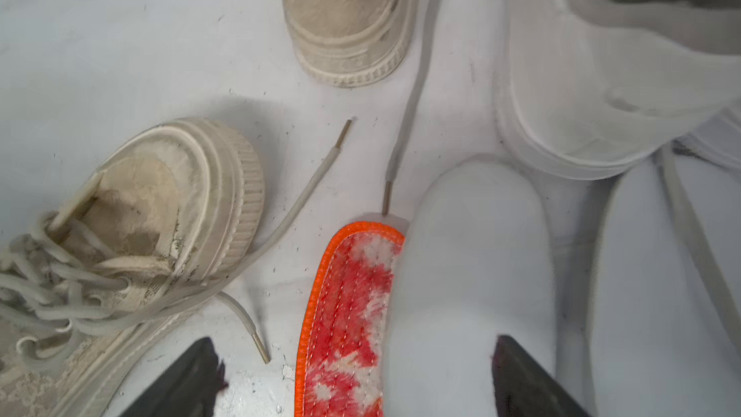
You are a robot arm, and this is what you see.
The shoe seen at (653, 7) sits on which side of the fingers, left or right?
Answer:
right
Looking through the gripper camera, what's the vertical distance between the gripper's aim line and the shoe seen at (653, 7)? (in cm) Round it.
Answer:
up: 8 cm
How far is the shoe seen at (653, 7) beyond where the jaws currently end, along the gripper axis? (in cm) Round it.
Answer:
approx. 4 cm
